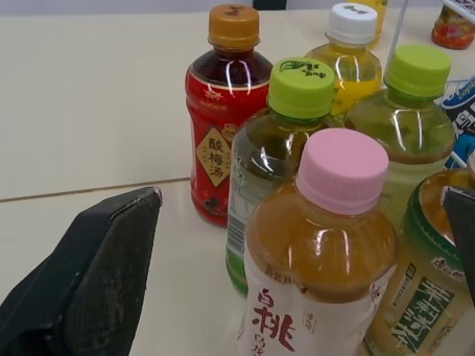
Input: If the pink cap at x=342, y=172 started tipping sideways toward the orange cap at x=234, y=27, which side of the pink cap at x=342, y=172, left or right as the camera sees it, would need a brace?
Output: left
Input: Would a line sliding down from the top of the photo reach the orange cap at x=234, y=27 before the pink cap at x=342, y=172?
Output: yes
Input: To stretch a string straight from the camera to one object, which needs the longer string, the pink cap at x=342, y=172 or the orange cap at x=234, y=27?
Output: the orange cap
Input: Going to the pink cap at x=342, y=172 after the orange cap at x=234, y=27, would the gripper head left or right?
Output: right
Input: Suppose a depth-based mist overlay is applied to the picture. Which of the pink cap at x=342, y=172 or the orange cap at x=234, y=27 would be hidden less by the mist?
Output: the pink cap
